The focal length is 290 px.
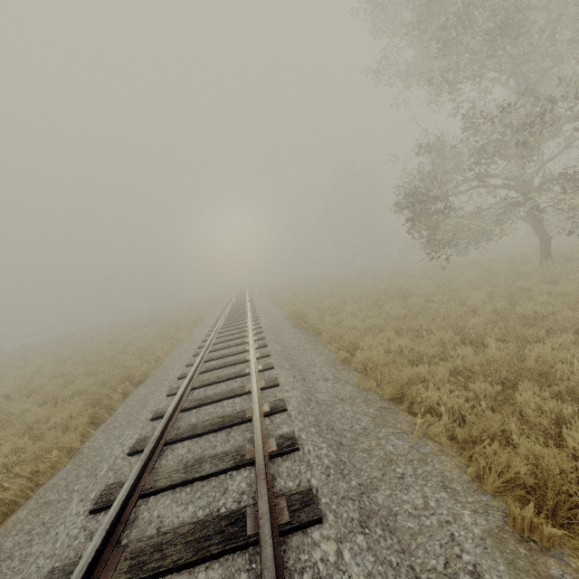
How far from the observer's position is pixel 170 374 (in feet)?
28.1

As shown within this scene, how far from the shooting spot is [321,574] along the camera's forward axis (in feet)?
7.11

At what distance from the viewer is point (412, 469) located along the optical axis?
318 cm

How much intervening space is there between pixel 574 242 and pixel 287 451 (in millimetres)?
25192

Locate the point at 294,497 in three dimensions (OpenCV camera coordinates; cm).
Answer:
(5, 205, 287)

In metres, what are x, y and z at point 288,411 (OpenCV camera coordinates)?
(-0.02, 1.98, 4.71)

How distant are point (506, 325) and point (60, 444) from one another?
10009 mm

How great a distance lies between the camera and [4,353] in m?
28.0

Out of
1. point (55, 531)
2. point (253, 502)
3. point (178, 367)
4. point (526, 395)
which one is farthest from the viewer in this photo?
point (178, 367)

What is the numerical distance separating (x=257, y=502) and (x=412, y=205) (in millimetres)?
12511

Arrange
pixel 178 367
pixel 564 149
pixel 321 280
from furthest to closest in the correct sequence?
pixel 321 280 → pixel 564 149 → pixel 178 367

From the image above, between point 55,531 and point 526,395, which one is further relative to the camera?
point 526,395

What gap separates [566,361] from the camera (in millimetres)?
5039

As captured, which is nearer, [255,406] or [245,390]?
[255,406]

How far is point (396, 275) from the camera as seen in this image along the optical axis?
22750 millimetres

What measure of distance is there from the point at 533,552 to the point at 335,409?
2.77 meters

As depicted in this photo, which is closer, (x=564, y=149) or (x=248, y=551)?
(x=248, y=551)

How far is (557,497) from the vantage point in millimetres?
2770

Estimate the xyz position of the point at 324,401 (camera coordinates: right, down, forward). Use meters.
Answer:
(0.61, 1.97, 5.09)

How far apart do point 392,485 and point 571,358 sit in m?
4.57

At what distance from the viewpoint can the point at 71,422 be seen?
6.82 m

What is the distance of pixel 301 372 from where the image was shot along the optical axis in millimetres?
6680

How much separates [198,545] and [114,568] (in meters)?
0.73
